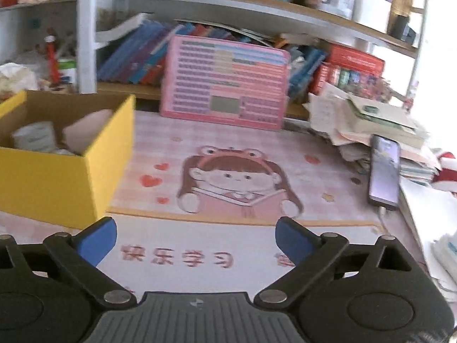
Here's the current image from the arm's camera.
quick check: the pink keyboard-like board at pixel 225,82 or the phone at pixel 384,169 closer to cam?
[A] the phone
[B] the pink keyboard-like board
A
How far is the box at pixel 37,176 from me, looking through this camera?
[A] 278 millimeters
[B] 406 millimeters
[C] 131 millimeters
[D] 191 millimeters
A
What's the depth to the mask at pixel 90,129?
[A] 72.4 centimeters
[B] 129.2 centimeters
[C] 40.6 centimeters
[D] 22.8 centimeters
C
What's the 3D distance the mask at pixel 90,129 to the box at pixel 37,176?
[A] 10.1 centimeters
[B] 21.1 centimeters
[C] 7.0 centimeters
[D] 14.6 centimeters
D
